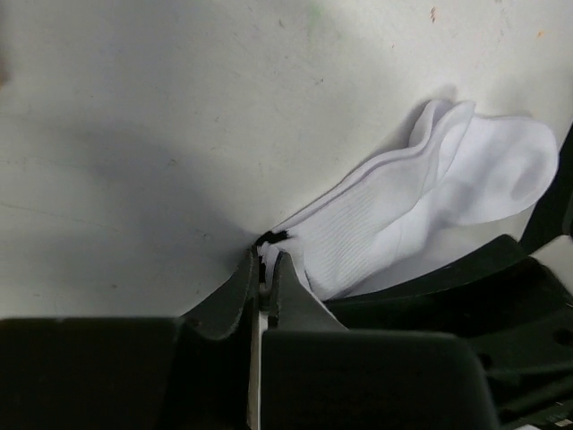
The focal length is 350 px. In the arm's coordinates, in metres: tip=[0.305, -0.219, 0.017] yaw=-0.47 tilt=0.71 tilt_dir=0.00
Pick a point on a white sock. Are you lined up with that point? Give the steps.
White sock: pixel (468, 169)
Spot straight below the gripper: (260, 249)
Offset right in the image ≈ 0.144 m
Offset up in the image ≈ 0.003 m
Image right, in the arm's axes = (cos(yaw), sin(yaw)) = (cos(-0.47), sin(-0.47)) = (0.892, -0.453)
Image up, in the arm's axes = (-sin(yaw), cos(yaw)) = (0.453, 0.892)
Move = offset right × image right + offset up × image up = 0.144 × (0.892, -0.453) + 0.003 × (0.453, 0.892) = (0.130, -0.063) m
Goal = tip + move = (0.305, -0.219) + (0.130, -0.063) = (0.435, -0.282) m
Distance to move = √(0.130² + (-0.063)²) = 0.144 m
Lined up (within 0.02 m)? 0.144 ≥ 0.02, so no
